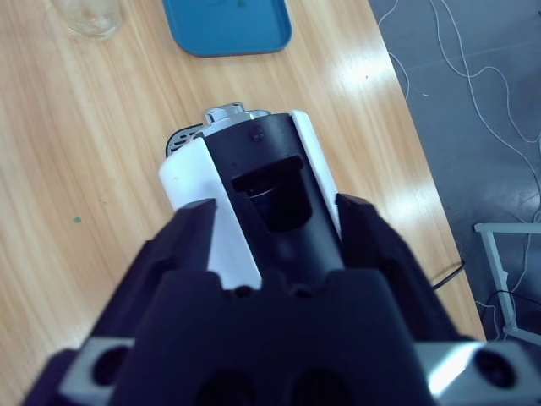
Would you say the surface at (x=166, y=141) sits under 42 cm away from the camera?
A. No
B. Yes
B
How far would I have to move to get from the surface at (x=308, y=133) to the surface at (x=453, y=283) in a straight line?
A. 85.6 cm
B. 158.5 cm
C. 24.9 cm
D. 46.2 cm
D
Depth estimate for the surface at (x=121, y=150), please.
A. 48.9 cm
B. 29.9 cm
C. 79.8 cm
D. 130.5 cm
B
